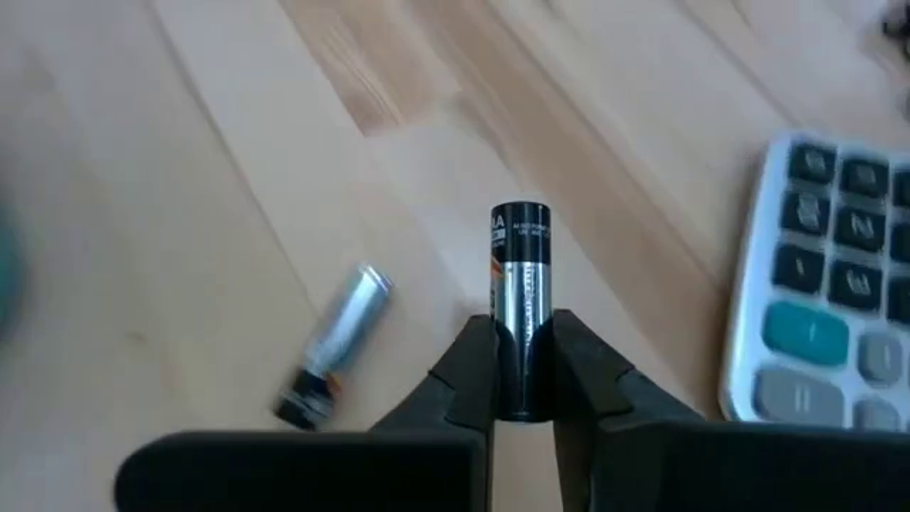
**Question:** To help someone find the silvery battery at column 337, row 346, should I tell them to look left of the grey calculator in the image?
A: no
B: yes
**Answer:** B: yes

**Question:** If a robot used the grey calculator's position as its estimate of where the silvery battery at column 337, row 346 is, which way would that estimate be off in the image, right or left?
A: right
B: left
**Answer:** A: right

